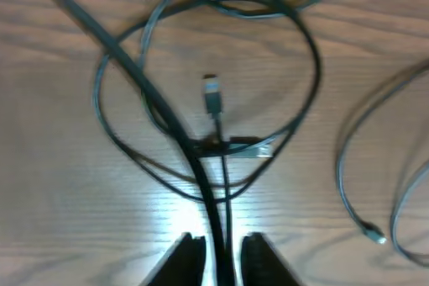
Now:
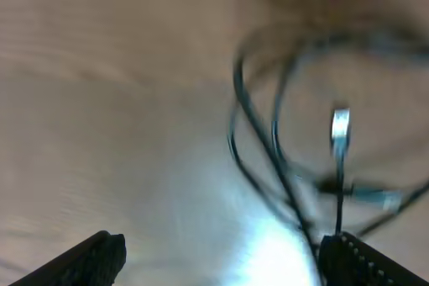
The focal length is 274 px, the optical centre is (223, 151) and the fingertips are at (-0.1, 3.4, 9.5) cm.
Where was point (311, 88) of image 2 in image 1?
[175, 53]
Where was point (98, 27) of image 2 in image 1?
out of view
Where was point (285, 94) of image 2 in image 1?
[149, 54]
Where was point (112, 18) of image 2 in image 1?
out of view
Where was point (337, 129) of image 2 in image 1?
[210, 95]
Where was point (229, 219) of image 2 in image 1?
[120, 202]
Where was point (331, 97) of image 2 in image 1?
[196, 60]
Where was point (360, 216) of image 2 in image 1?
[243, 171]
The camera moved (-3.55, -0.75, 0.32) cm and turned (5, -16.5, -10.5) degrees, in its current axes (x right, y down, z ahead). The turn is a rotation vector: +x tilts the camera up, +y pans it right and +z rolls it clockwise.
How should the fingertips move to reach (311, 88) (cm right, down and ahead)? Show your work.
Same point in image 1: (175, 53)
Lens distortion: small
With the camera's turn undone = (175, 53) rotated by (-5, 16.5, 10.5) degrees = (270, 80)
Disparity in x = 270 − 311 = -41 px
Pixels from centre = 270 − 223 = 47 px
Depth = (focal length × move right − pixels from centre × move ahead) ÷ disparity = (274 × (-3.55) − 47 × 0.32) ÷ (-41) = (-972.7 − 15.04) ÷ (-41) = -987.74 ÷ (-41) = 24.1 cm
Right of the camera = (x − centre x) × depth ÷ focal length = (311 − 223) × 24.1 ÷ 274 = 7.7 cm
Down from the camera = (y − centre y) × depth ÷ focal length = (88 − 151) × 24.1 ÷ 274 = -5.5 cm
From the fingertips = (right, down, depth) − fingertips = (7.7, -5.5, 24.1) − (-0.1, 3.4, 9.5) = (7.8, -8.9, 14.6) cm
If I closed now, would that point be between the fingertips? no
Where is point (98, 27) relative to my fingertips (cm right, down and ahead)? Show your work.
Same point in image 1: out of view, so can't triangulate
Depth ≈ 25.8 cm
Right of the camera ≈ -11.9 cm
Down from the camera ≈ -11.8 cm
From the fingertips = (right, down, depth) − fingertips = (-11.9, -11.8, 25.8) − (-0.1, 3.4, 9.5) = (-11.8, -15.2, 16.3) cm
If I closed now, would that point be between the fingertips? no
